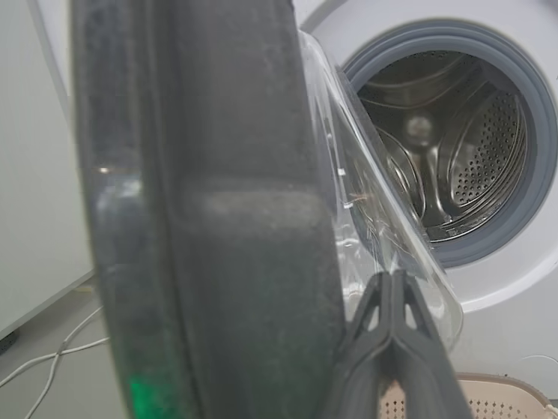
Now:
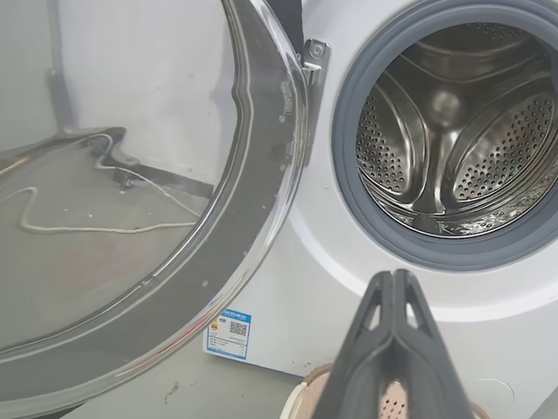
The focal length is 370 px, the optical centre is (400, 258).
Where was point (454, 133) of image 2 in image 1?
[434, 149]
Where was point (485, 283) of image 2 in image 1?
[493, 267]
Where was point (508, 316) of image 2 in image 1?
[524, 290]
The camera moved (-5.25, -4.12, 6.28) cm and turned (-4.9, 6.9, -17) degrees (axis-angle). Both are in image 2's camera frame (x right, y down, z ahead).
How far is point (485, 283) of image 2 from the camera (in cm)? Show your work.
Same point in image 1: (493, 267)
Lens distortion: small
With the camera's turn undone = (493, 267) rotated by (4.9, -6.9, 17) degrees = (445, 256)
Shift in x = 445 - 485 = -40 px
Pixels from centre = 445 - 400 = 45 px
Depth = (focal length * move right - pixels from centre * move ahead) / shift = (370 * (-5.25) - 45 * 6.28) / (-40) = (-1942.5 - 282.6) / (-40) = -2225.1 / (-40) = 55.6 cm
